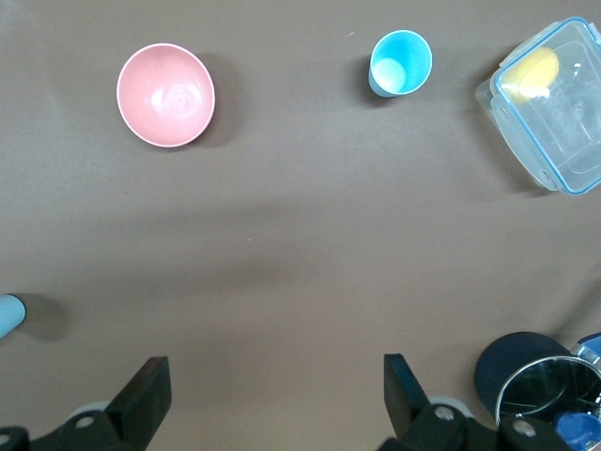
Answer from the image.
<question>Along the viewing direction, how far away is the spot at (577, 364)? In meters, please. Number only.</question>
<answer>0.528</answer>
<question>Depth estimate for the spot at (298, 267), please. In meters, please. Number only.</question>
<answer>0.582</answer>
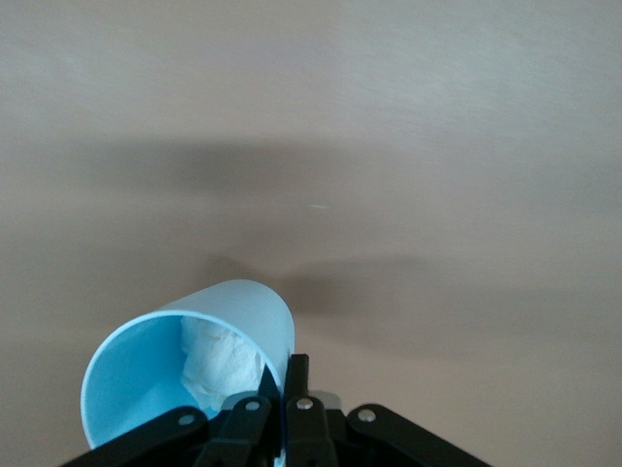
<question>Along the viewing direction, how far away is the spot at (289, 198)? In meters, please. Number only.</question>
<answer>0.243</answer>
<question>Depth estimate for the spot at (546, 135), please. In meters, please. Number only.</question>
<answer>0.219</answer>
